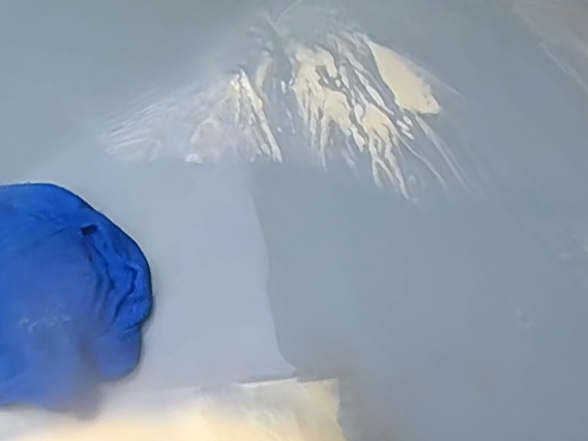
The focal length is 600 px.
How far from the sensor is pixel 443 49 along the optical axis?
629 millimetres

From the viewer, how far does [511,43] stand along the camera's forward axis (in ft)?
2.13

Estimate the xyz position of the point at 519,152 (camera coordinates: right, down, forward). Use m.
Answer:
(0.206, -0.062, 0.562)

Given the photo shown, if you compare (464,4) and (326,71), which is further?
(464,4)

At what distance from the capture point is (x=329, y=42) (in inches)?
24.43

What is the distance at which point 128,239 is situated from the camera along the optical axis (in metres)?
0.46

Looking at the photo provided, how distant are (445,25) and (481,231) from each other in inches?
10.28

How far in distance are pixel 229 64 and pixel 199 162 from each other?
4.98 inches

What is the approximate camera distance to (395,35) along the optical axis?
0.63 metres

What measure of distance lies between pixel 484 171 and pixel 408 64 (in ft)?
0.47

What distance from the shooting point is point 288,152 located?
53.2 centimetres

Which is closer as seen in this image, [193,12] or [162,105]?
[162,105]

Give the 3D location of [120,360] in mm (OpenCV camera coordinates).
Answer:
(-117, 95, 402)

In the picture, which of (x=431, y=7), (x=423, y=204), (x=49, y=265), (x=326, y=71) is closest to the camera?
(x=49, y=265)

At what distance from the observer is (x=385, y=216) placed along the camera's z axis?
513mm

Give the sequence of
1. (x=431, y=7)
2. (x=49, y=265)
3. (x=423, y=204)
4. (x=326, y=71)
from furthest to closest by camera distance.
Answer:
(x=431, y=7) > (x=326, y=71) > (x=423, y=204) > (x=49, y=265)

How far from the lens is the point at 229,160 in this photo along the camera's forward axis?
0.52m

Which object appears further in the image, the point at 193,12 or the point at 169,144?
the point at 193,12

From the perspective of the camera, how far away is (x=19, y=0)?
25.69 inches

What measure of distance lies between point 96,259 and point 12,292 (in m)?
0.06

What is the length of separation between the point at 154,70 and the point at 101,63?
0.187 feet

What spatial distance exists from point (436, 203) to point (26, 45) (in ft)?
1.44

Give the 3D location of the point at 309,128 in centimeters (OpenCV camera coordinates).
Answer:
(1.3, -8.3, 54.7)
